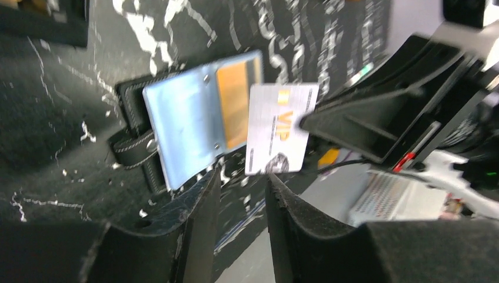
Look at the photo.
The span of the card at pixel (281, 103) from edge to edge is 0.05 m.
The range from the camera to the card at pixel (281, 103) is 0.20 m.
